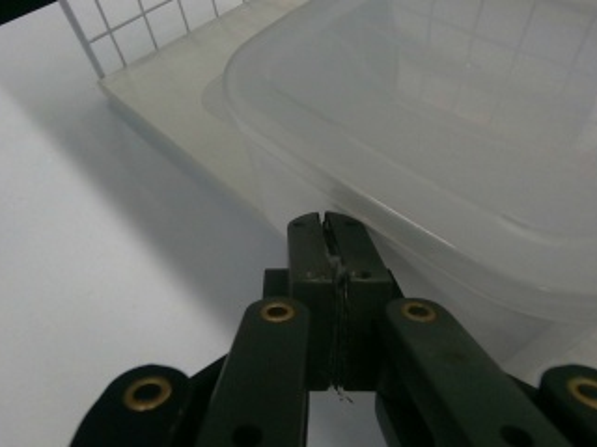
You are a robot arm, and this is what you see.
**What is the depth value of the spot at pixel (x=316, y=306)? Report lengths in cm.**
I'd estimate 7.9 cm.

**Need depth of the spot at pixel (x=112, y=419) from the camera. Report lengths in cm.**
5.2 cm.

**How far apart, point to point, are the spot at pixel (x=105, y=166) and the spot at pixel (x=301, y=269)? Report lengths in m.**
My estimate is 0.177 m.

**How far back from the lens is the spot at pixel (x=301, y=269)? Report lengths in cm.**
The spot at pixel (x=301, y=269) sits about 8.2 cm away.

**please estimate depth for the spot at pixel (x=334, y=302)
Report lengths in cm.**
Close to 7.9 cm.

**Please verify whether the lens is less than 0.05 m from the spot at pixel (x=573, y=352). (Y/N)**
N

